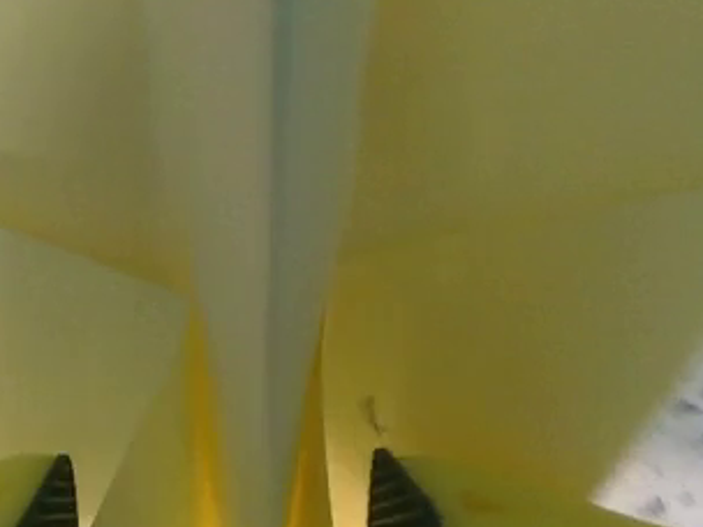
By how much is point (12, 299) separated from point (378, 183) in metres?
0.044

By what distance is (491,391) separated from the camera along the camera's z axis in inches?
4.31

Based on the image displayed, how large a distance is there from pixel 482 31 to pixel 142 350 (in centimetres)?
5.3

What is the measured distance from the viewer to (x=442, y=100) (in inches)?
3.99

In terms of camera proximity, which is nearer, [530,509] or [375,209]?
[530,509]

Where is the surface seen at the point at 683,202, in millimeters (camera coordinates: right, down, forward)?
(36, -7, 105)

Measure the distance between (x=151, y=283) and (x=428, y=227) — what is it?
3.2cm

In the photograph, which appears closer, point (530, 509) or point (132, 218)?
point (530, 509)

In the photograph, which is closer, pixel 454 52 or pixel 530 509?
pixel 530 509

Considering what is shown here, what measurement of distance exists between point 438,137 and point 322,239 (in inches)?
0.67

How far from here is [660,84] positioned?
103 mm

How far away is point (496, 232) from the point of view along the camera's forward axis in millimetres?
105

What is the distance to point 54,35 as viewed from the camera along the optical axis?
95 millimetres

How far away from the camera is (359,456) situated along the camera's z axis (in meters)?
0.108

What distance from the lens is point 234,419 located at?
0.106 m

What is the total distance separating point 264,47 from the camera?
9.4 centimetres

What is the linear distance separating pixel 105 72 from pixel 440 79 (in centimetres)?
3.7

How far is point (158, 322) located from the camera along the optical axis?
10.5cm

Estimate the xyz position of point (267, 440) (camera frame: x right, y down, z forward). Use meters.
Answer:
(-0.010, 0.020, 0.106)

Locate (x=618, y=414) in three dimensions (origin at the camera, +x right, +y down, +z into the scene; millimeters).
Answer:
(30, 17, 113)

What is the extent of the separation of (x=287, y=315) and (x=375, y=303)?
1.0cm
